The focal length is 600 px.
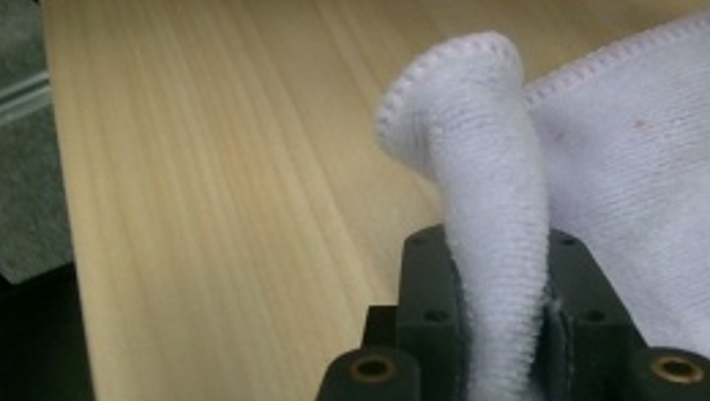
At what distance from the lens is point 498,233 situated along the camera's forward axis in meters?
0.090

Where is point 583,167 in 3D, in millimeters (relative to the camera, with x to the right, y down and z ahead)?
(47, -7, 118)

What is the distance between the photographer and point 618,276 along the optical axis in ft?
0.325

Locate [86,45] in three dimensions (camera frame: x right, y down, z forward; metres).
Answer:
(-0.084, -0.049, 0.204)

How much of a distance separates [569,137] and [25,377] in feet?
0.830

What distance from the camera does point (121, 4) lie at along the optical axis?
21.2 cm

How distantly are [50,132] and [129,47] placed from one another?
46.29 inches

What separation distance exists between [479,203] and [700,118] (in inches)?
2.48

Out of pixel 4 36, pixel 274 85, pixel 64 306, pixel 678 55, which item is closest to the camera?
pixel 678 55

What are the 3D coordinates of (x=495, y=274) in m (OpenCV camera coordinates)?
(0.021, 0.011, 0.087)

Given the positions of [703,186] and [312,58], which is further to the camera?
[312,58]

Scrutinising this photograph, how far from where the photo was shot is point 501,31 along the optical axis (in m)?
0.164

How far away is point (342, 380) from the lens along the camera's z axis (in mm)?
68

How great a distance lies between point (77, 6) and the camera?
217 millimetres

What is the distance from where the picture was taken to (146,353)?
137mm

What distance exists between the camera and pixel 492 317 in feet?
0.279

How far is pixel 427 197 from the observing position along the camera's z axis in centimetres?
14.0

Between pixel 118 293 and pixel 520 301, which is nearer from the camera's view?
pixel 520 301

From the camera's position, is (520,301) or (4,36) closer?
(520,301)

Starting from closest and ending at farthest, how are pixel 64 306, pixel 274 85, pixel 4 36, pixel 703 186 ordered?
1. pixel 703 186
2. pixel 274 85
3. pixel 64 306
4. pixel 4 36

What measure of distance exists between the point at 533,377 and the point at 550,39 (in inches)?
4.18

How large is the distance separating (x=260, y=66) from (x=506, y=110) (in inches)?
3.78

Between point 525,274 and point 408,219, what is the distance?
0.174 ft
